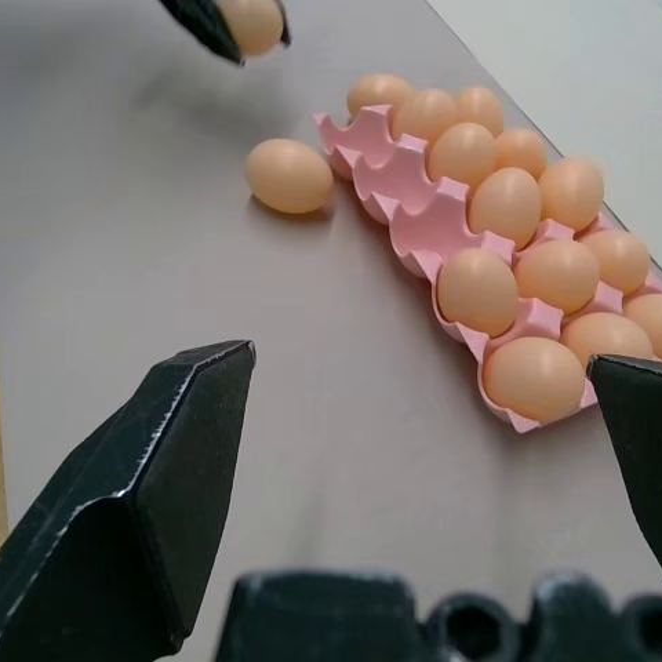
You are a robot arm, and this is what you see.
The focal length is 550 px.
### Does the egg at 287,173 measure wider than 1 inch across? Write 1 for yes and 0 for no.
1

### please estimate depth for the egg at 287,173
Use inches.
11.3 inches from the camera.

